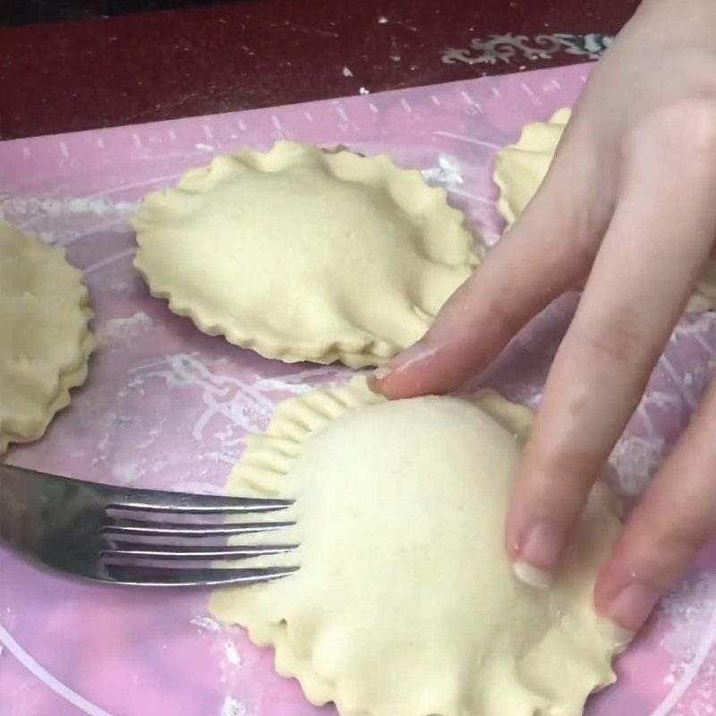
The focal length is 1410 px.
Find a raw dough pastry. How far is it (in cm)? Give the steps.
Position in the image: (304, 251)
Opposite edges: (138, 238), (471, 265)
Size in the image = √((471 − 138)² + (265 − 238)²) = 334 px
True size ≈ 9.3 cm
Depth = focal length × true size ÷ size in the image = 1410 × 9.3 ÷ 334 = 39.3 cm
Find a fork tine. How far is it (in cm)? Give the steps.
Position in the image: (191, 550)
Opposite edges: (100, 552), (295, 547)
Size in the image = √((295 − 100)² + (552 − 547)²) = 195 px
True size ≈ 4.5 cm
Depth = focal length × true size ÷ size in the image = 1410 × 4.5 ÷ 195 = 32.5 cm
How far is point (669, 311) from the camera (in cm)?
30.6
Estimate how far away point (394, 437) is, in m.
0.34
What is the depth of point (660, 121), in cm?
32.1
